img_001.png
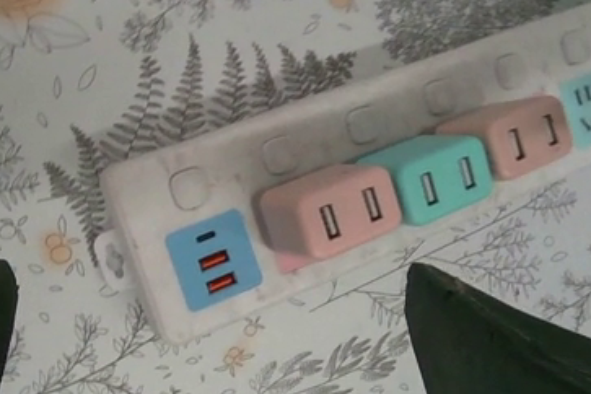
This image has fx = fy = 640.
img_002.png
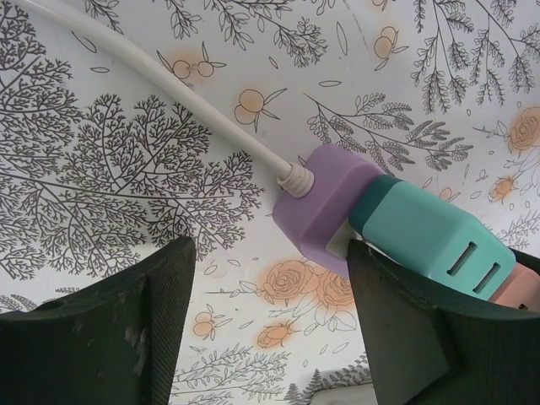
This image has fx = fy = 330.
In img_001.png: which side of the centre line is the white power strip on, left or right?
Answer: left
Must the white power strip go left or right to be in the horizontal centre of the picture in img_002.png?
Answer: left
